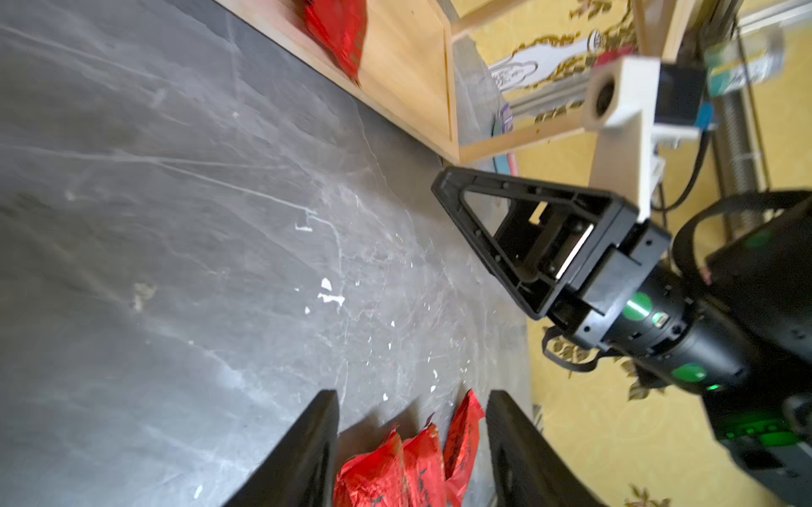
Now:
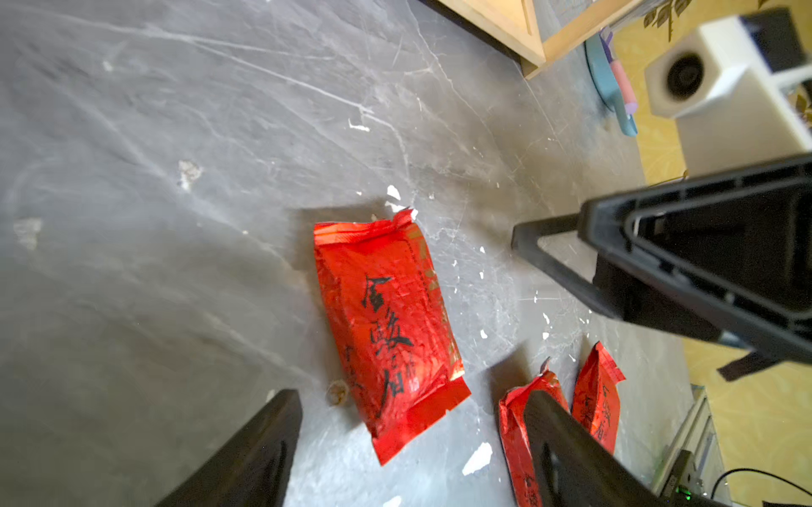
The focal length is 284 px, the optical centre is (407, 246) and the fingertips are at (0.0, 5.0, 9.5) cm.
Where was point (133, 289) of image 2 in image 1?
[75, 417]
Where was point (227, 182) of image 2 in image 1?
[178, 297]
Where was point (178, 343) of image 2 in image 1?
[115, 460]
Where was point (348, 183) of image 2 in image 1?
[288, 281]
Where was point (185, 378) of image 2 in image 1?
[119, 492]
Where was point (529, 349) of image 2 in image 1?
[419, 402]
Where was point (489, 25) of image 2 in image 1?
[419, 136]
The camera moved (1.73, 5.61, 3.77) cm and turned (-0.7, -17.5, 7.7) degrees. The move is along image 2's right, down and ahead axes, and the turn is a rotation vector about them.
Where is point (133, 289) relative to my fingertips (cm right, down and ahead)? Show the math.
In image 1: (75, 417)
Lens distortion: small
Corrected for the turn = (75, 417) rotated by (0.7, 17.5, -7.7) degrees = (249, 402)
Shift in x = 249 - 133 = 116 px
Pixels from centre = 249 - 407 = -158 px
Depth = (focal length · move right - pixels from centre · move ahead) / shift = (284 · 1.73 - (-158) · 3.77) / 116 = (491.32 - (-595.66)) / 116 = 1086.98 / 116 = 9.4 cm
Right of the camera = (x - centre x) · depth / focal length = (133 - 407) · 9.4 / 284 = -9.1 cm
Down from the camera = (y - centre y) · depth / focal length = (289 - 246) · 9.4 / 284 = 1.4 cm
From the fingertips = (right, down, depth) - fingertips = (-9.1, 1.4, 9.4) - (0.0, 5.0, 9.5) = (-9.1, -3.6, -0.1) cm
Between the fingers? no
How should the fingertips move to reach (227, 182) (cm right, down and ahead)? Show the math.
In image 1: (178, 297)
Lens distortion: small
Corrected for the turn = (178, 297) rotated by (0.7, 17.5, -7.7) degrees = (303, 306)
Shift in y = 306 - 182 = 124 px
Pixels from centre = 306 - 246 = 60 px
Depth = (focal length · move down - pixels from centre · move ahead) / shift = (284 · 5.61 - 60 · 3.77) / 124 = (1593.24 - 226.2) / 124 = 1367.04 / 124 = 11.0 cm
Right of the camera ≈ -7.0 cm
Down from the camera ≈ -2.3 cm
From the fingertips = (right, down, depth) - fingertips = (-7.0, -2.3, 11.0) - (0.0, 5.0, 9.5) = (-7.0, -7.3, 1.5) cm
Between the fingers? no
